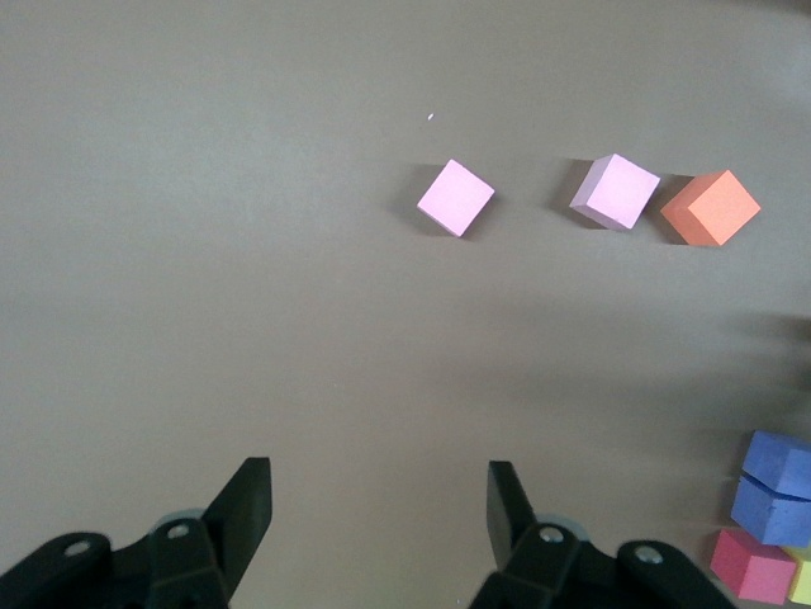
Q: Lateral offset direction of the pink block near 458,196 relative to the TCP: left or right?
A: Right, as far as I can tell.
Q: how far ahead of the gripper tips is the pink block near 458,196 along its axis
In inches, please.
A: 15.4 inches ahead.
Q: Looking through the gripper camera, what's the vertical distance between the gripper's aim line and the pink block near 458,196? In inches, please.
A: 6.0 inches up.
